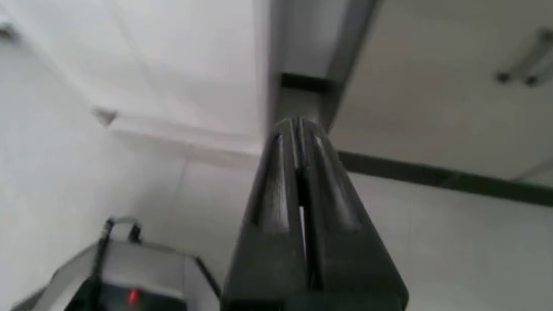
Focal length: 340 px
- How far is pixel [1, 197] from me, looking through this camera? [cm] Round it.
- Approximately 111 cm.
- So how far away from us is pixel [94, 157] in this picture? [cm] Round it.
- 117 cm, roughly.
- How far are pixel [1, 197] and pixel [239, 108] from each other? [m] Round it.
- Around 0.91 m.
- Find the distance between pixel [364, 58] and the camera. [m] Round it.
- Pixel [364, 58] sits about 0.63 m away.
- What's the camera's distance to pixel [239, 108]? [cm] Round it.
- Its depth is about 87 cm.
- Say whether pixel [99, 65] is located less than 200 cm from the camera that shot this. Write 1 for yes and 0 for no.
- 1
